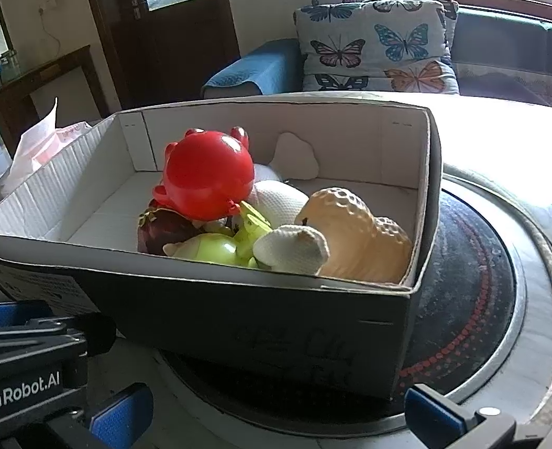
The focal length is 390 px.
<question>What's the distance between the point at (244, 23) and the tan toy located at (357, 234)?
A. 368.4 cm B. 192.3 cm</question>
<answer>B.</answer>
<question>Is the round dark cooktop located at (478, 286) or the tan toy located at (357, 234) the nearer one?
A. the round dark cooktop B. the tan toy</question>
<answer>B.</answer>
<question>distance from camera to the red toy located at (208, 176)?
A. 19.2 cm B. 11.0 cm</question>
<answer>A.</answer>
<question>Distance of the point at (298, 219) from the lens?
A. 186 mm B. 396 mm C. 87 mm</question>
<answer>A.</answer>
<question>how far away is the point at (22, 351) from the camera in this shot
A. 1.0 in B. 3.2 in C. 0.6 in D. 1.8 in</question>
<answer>B.</answer>
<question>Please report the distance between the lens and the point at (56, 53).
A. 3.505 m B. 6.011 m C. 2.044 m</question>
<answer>C.</answer>
